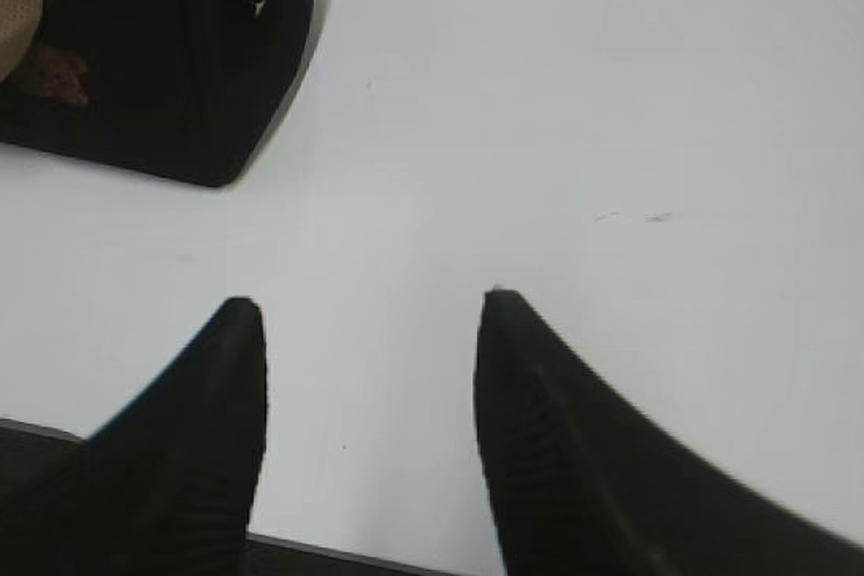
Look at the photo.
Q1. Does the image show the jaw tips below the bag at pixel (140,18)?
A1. Yep.

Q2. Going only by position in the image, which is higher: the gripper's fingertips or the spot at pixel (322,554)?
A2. The gripper's fingertips.

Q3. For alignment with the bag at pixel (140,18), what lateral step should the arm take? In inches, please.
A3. left 3.7

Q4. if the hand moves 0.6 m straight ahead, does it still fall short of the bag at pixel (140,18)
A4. Nope.

